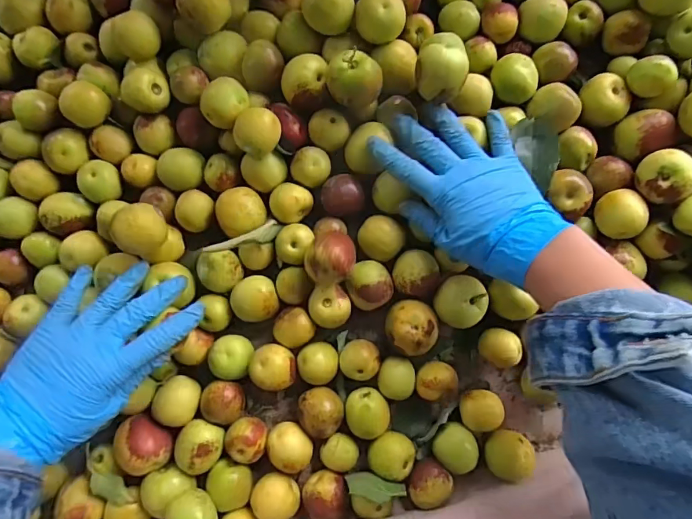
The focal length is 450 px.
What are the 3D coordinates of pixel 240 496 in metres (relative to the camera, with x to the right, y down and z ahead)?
(-0.085, 0.189, 0.359)

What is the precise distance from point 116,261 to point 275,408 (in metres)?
0.181

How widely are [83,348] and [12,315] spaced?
110 mm

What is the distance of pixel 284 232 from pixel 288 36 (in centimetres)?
16.5

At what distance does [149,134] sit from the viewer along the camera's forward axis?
0.372 m

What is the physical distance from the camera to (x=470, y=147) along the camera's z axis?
35.4 centimetres

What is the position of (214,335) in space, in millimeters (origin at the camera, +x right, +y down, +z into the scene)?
(-112, 65, 382)

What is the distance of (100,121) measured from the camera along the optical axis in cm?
36.7

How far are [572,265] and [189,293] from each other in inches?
11.13

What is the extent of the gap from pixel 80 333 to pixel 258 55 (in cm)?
25.1

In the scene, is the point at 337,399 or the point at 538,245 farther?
the point at 337,399

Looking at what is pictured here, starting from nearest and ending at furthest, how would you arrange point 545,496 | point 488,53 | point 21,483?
point 21,483 → point 545,496 → point 488,53

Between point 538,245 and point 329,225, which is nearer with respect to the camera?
point 538,245

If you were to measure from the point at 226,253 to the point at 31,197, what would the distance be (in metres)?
0.165

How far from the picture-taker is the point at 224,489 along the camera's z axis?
35.5 centimetres

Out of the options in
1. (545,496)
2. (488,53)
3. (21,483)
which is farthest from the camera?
(488,53)

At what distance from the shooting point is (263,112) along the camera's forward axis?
0.348 m

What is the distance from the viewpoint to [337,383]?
0.384 metres

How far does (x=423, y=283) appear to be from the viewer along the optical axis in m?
0.365

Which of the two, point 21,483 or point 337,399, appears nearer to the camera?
point 21,483

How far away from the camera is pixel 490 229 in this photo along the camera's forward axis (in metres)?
0.313

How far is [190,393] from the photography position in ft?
1.217

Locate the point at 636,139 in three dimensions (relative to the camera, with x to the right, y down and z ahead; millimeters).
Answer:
(234, -97, 361)
